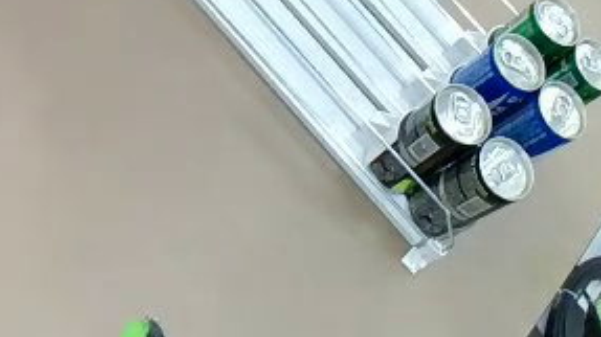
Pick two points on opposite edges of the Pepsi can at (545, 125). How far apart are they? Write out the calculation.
Physical size ~ 4.2 cm
Edge pixels: (528, 105), (561, 143)
Size in the image = sqrt((561 - 528)**2 + (143 - 105)**2) = 50 px
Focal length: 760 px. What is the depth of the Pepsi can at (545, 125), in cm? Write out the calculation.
Distance = focal length * physical size / size in the image = 760 * 4.2 / 50 = 63.8 cm
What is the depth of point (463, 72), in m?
0.64
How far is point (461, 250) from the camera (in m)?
0.68
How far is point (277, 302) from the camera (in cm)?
59.0
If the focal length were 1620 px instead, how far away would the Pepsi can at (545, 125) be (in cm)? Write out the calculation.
Distance = focal length * physical size / size in the image = 1620 * 4.2 / 50 = 136.1 cm
